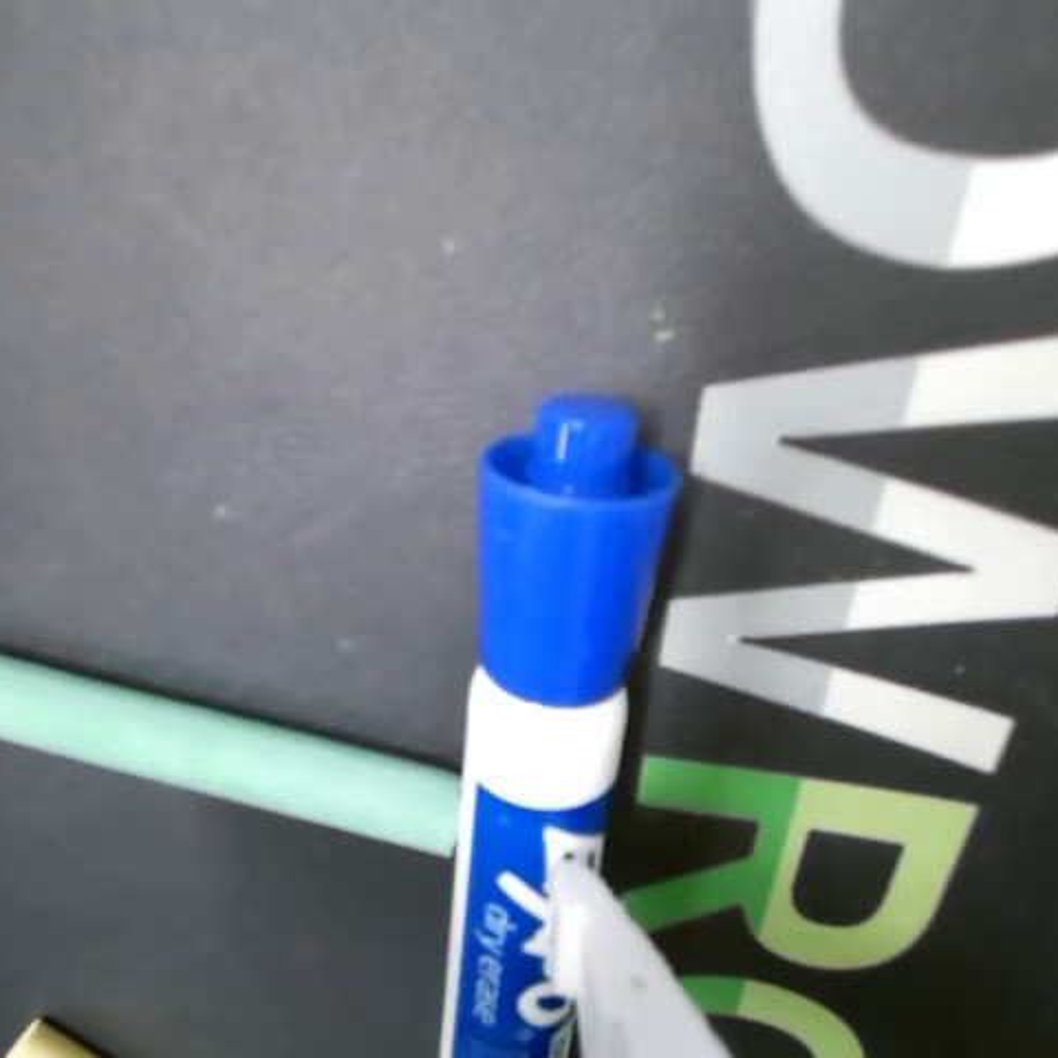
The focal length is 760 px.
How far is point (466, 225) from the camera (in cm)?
7.2
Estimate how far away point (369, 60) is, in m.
0.067
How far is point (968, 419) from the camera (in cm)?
7.3
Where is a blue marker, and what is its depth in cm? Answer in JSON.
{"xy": [578, 501], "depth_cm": 6.5}
